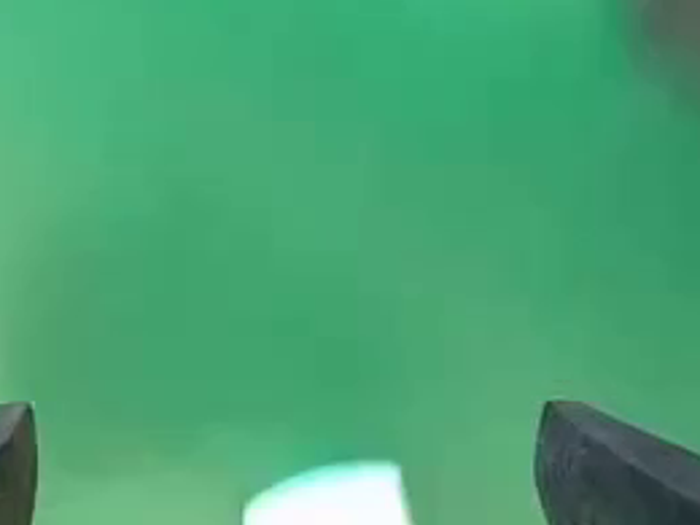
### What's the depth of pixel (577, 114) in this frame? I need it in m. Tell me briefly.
0.249 metres.

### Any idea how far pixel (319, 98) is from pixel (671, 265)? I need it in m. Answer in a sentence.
They're about 0.106 metres apart.

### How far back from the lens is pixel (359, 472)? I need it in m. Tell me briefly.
Roughly 0.236 metres.

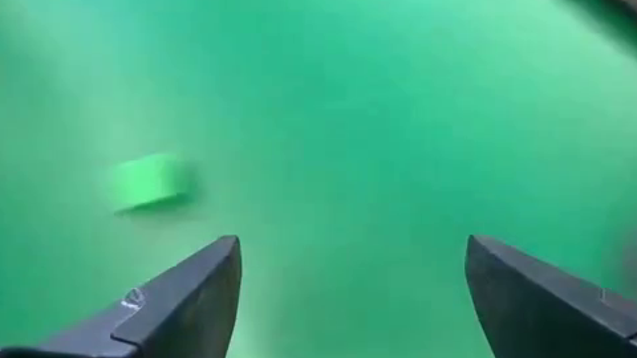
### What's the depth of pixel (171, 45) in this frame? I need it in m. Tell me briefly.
0.307 metres.

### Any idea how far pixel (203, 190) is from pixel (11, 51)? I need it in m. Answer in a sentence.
They're about 0.176 metres apart.

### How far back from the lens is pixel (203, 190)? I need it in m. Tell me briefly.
Roughly 0.284 metres.

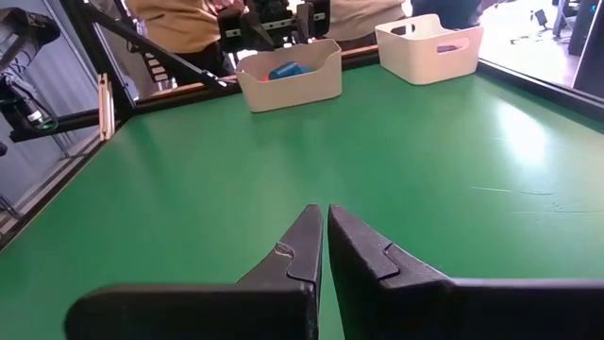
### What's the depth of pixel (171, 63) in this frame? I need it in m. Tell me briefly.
0.664 metres.

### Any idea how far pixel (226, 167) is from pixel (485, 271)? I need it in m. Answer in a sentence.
They're about 0.323 metres apart.

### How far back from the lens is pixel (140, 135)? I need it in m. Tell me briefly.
Roughly 0.595 metres.

